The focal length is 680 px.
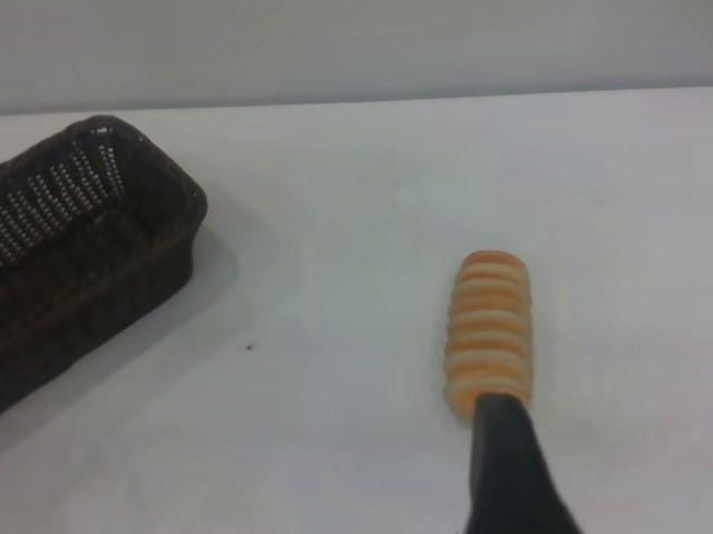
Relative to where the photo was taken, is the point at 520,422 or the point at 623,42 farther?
the point at 623,42

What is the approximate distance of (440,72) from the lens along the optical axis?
716 millimetres

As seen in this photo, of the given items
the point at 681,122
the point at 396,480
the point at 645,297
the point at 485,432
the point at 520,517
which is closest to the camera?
the point at 520,517

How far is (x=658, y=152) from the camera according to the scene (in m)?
0.643

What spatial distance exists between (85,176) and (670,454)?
521 millimetres

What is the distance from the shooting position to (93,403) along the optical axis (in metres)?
0.553

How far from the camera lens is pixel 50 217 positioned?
1.979 ft

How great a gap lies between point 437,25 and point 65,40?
384 millimetres

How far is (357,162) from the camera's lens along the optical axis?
0.692m

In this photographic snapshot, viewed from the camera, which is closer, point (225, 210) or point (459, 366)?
point (459, 366)

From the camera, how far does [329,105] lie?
0.757 meters

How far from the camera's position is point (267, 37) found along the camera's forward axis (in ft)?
2.275

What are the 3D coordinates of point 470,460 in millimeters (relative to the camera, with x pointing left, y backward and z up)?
(-84, -481, -133)

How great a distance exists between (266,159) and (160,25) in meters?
0.169

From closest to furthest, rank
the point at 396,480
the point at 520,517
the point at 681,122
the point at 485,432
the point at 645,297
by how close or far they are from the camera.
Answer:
1. the point at 520,517
2. the point at 485,432
3. the point at 396,480
4. the point at 645,297
5. the point at 681,122

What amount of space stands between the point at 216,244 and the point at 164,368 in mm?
138

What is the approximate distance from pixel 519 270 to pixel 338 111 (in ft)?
1.019

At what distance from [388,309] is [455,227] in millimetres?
108

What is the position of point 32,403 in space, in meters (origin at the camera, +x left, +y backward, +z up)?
(0.261, -0.560, -0.107)

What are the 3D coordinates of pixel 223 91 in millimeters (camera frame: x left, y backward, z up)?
(142, -753, 201)

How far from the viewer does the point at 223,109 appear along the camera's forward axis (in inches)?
30.61

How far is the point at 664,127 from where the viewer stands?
0.663m
